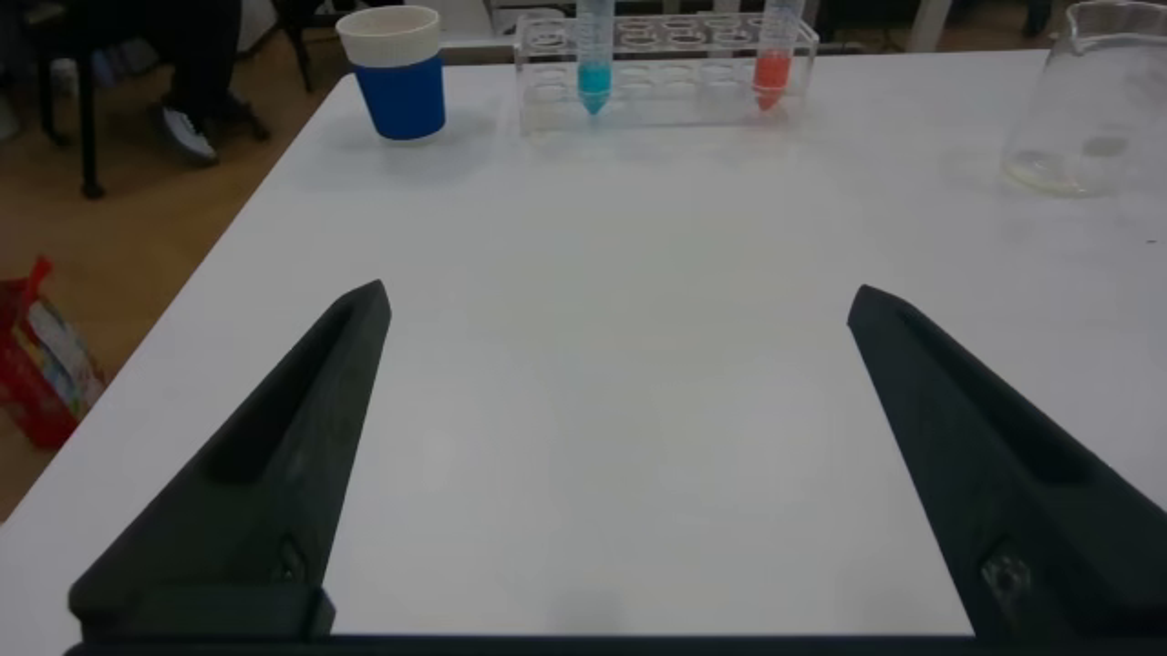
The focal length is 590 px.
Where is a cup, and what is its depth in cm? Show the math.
Location: (391, 35)
Edges: (357, 75), (442, 70)
Size in pixels = √((442 − 357)² + (75 − 70)²) = 85 px
Real size ≈ 6.4 cm
Depth = focal length × real size ÷ size in pixels = 590 × 6.4 ÷ 85 = 44.4 cm
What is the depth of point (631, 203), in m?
0.42
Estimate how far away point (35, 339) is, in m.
1.02
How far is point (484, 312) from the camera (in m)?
0.34
